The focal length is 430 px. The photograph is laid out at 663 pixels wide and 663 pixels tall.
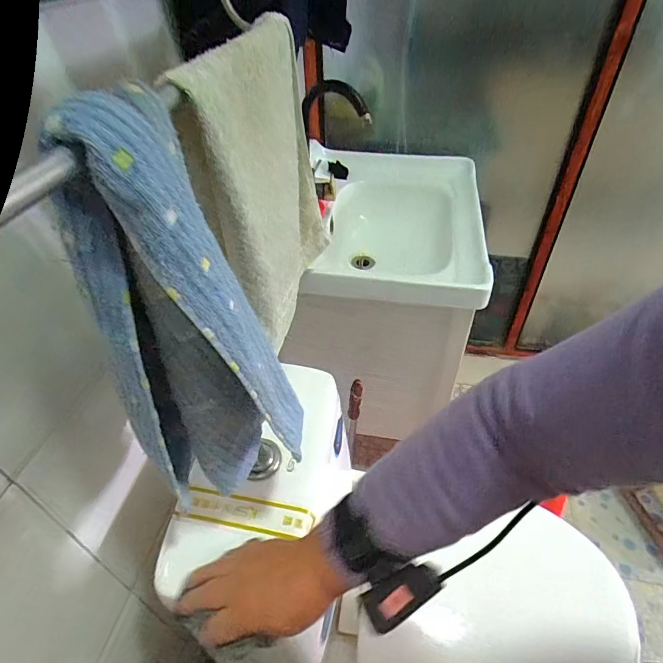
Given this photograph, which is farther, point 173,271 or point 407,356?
point 407,356

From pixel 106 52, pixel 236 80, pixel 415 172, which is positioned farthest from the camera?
pixel 415 172

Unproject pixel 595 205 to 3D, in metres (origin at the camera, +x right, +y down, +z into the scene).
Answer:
(0.692, -0.331, 1.118)

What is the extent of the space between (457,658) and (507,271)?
1046 millimetres

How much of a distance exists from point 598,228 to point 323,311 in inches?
34.59

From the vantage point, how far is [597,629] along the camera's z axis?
0.632m

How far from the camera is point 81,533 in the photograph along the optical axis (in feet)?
1.521

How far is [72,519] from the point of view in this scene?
0.446 metres

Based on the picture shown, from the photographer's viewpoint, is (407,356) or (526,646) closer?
(526,646)

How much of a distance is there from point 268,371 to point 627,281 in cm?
145.7

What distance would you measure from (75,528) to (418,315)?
2.056 feet

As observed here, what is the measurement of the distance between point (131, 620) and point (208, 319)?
0.525m

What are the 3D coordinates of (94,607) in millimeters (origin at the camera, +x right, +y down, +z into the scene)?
(-282, 328, 507)

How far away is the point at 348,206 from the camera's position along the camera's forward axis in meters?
1.138

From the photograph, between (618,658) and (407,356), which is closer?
(618,658)

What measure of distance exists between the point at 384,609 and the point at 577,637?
489mm

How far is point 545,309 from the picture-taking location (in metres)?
1.467

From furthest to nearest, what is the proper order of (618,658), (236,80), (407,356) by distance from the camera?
(407,356) → (618,658) → (236,80)

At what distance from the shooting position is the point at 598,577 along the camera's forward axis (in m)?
0.651

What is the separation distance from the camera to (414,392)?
98.8 cm

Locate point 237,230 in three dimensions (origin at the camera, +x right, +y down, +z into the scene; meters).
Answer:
(-0.086, -0.094, 0.393)

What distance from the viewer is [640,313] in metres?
0.238

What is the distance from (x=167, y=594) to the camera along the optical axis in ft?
1.459
